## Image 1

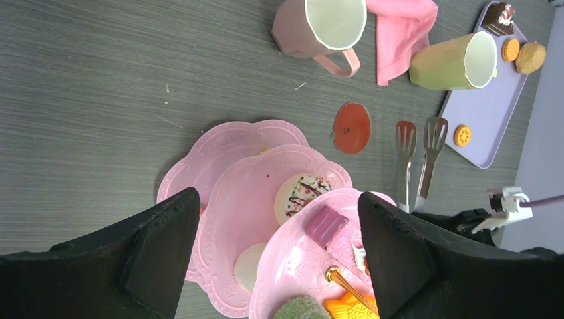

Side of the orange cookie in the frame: right.
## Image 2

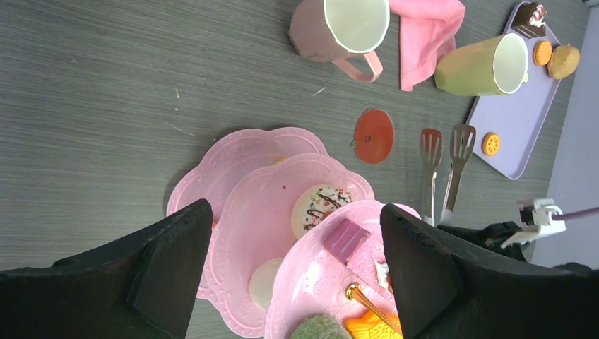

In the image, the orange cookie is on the right.
